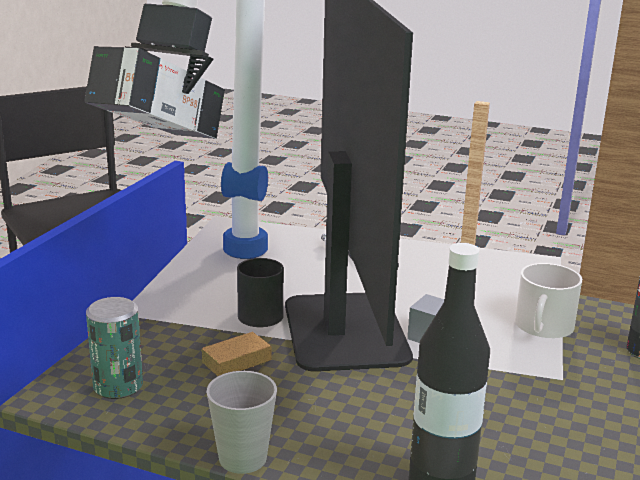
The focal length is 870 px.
Which is farther from the spot the photo was taken from, the can located at 114,347 or the spot at 529,308? Use a full sentence.
Answer: Between the can located at 114,347 and the spot at 529,308, the one lying at greater depth is the spot at 529,308.
Which is farther from the spot the photo was taken from, the box located at 236,354 or the cup located at 242,425? Use a full sentence.
Answer: Between the box located at 236,354 and the cup located at 242,425, the one lying at greater depth is the box.
Which is farther from the spot the photo was taken from, the mug located at 547,303 or the spot at 93,326? Use a full sentence.
Answer: Between the mug located at 547,303 and the spot at 93,326, the one lying at greater depth is the mug located at 547,303.
Which is farther from the spot the photo was taken from, the spot at 467,410 or the spot at 632,327? Use a full sentence.
Answer: Between the spot at 467,410 and the spot at 632,327, the one lying at greater depth is the spot at 632,327.
Which is farther from the spot the photo was taken from, the spot at 27,144 or the spot at 134,336? Use a full sentence.
Answer: Between the spot at 27,144 and the spot at 134,336, the one lying at greater depth is the spot at 27,144.
Quick one: depth of the spot at 467,478? Use a full sentence.
Answer: The z-distance from the camera to the spot at 467,478 is 96.8cm.
